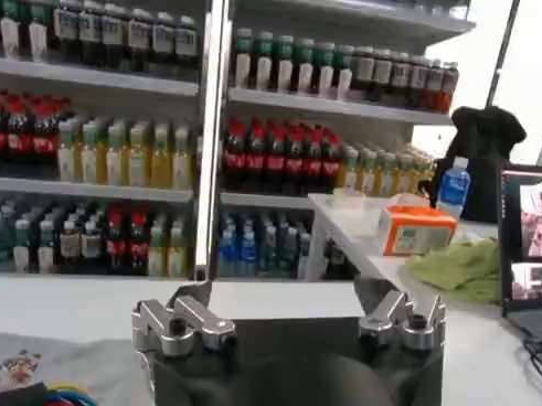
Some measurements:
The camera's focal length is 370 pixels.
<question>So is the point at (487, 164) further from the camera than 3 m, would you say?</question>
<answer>no</answer>
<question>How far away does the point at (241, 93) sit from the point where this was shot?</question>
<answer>Maybe 1.21 m.</answer>
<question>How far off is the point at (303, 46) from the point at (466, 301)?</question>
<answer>About 0.99 m, straight-line.</answer>
